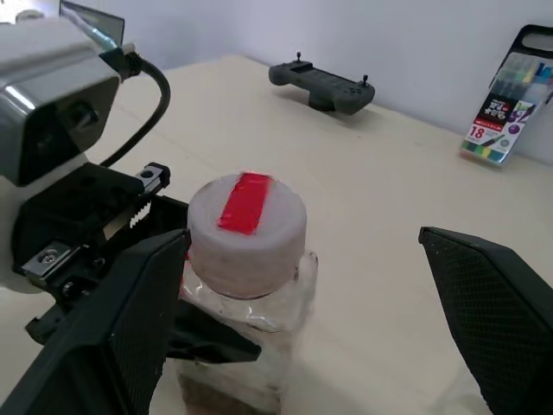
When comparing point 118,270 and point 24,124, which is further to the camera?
point 24,124

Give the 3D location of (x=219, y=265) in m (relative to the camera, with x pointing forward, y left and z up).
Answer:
(0.107, 0.017, -0.018)

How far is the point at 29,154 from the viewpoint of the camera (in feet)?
0.37

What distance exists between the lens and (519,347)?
62mm

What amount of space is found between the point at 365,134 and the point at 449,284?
0.54 m

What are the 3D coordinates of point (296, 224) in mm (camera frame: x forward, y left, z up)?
(109, -8, -5)

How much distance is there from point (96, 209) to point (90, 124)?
0.111 feet

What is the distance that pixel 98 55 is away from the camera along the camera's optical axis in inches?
4.77

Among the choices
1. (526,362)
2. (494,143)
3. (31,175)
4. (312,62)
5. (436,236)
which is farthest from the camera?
(312,62)

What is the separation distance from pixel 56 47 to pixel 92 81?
1.4cm

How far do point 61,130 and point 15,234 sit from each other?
1.97 inches

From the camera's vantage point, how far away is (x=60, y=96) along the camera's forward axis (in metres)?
0.10

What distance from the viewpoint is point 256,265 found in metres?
0.10

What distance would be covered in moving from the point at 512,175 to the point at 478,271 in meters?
0.55

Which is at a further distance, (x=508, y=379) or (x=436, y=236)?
(x=436, y=236)

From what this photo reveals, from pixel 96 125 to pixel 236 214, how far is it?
71 mm

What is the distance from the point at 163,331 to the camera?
7.8 centimetres

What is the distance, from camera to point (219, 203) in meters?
0.12

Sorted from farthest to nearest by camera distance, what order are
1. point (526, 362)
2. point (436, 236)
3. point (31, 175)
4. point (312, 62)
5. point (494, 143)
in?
point (312, 62)
point (494, 143)
point (31, 175)
point (436, 236)
point (526, 362)

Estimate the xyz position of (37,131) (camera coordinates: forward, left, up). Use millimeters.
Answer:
(107, 75, 24)

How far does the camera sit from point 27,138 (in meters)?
0.10

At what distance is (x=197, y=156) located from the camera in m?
0.49

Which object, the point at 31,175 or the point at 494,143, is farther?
the point at 494,143
